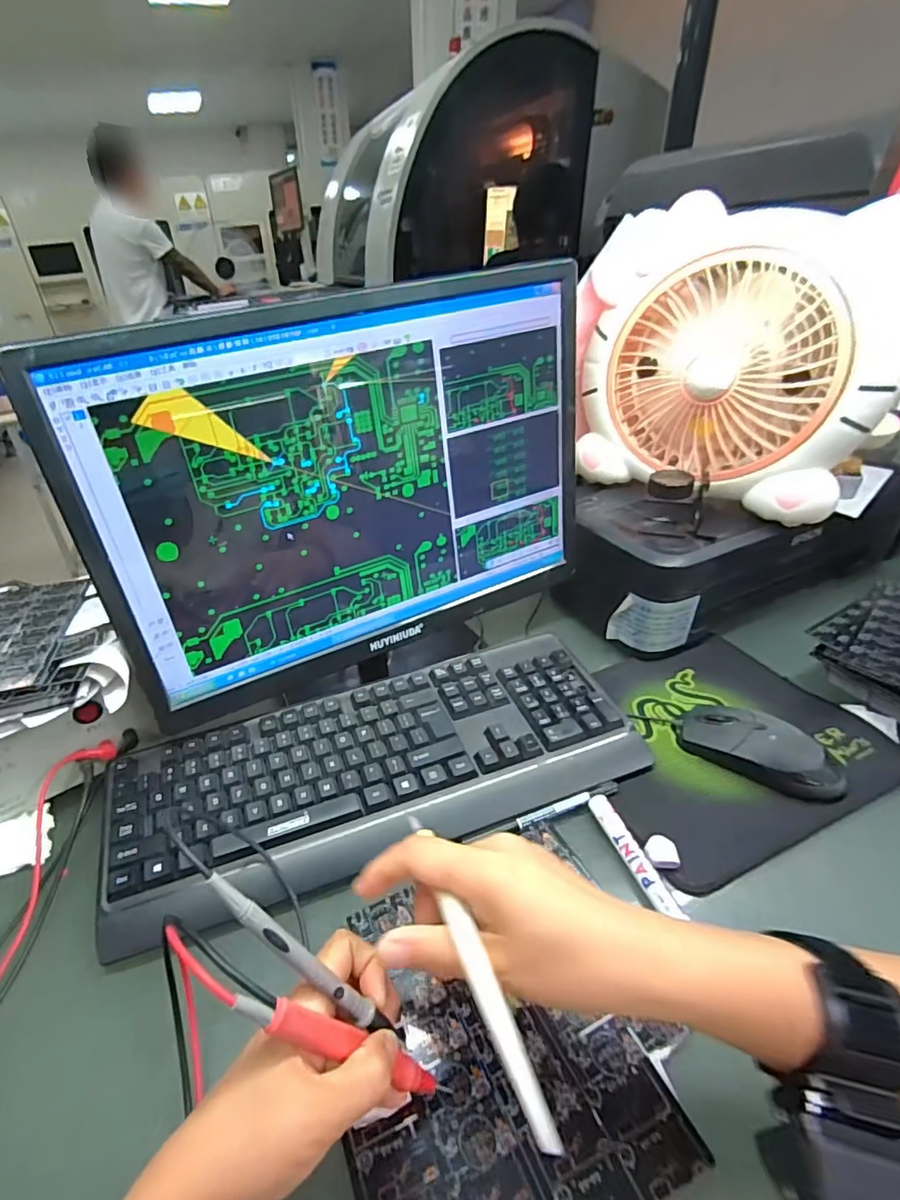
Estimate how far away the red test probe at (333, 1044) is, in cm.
26.2
